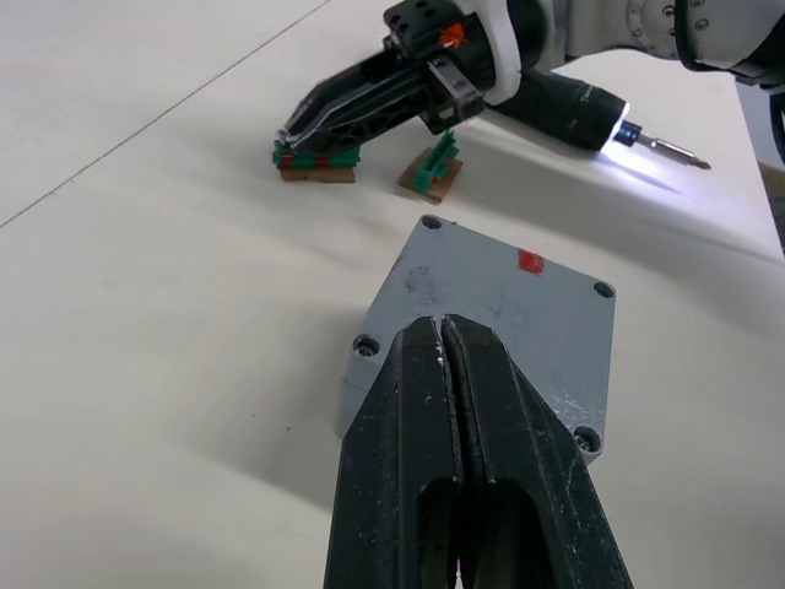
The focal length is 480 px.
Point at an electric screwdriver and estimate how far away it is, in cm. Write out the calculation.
Location: (569, 109)
Endpoints: (594, 151), (616, 96)
Size in the image = √((616 − 594)² + (151 − 96)²) = 59 px
True size ≈ 3.6 cm
Depth = focal length × true size / size in the image = 480 × 3.6 / 59 = 29.3 cm
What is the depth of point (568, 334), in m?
0.15
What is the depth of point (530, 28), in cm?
21.9
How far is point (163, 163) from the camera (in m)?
0.24
